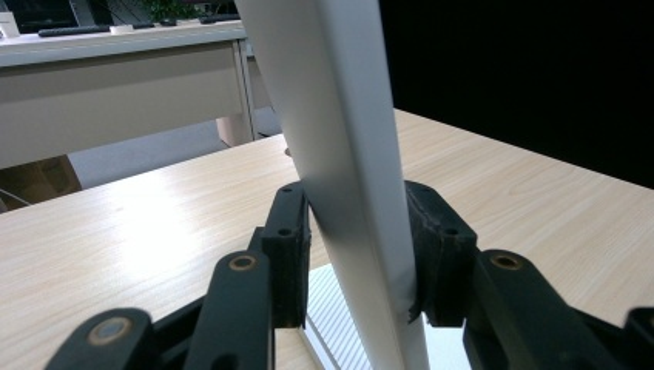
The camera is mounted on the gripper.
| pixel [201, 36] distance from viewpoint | 144 centimetres |
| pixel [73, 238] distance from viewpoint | 35 centimetres |
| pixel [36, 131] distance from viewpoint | 130 centimetres |
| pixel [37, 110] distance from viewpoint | 127 centimetres |
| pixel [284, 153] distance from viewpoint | 52 centimetres |
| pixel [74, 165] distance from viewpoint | 201 centimetres |
